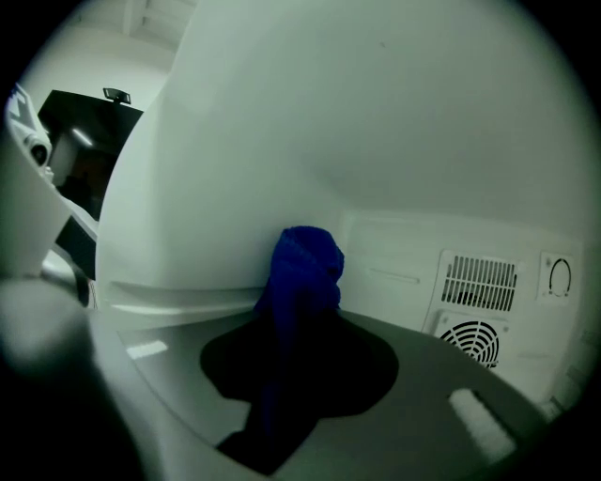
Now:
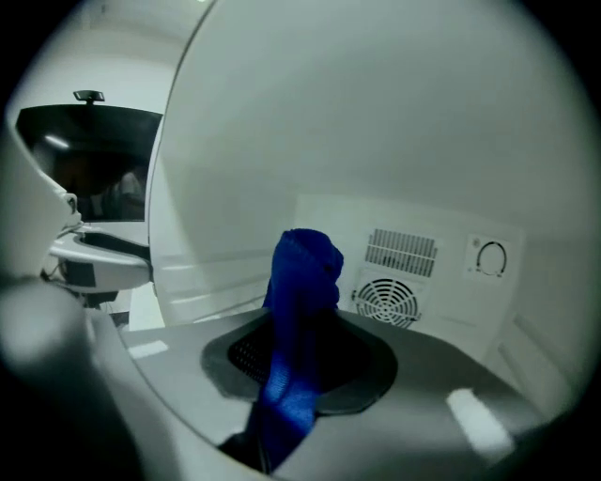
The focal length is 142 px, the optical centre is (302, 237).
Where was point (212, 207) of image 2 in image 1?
[230, 200]
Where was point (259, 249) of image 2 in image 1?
hidden
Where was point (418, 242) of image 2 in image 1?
[499, 270]
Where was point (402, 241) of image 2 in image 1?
[485, 271]
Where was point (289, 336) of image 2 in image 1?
on the gripper
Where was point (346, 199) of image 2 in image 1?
[416, 218]
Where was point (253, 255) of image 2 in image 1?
hidden
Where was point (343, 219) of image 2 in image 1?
[412, 244]
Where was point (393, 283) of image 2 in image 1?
[478, 325]
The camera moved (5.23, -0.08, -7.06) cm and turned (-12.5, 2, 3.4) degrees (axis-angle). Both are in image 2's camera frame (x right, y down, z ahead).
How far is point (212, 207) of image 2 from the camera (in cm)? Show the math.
In image 1: (230, 200)
Lens distortion: too large to triangulate
Depth by eye ≈ 13.7 cm
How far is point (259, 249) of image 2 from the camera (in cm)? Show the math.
In image 1: hidden, so can't triangulate
Depth by eye ≈ 20.1 cm
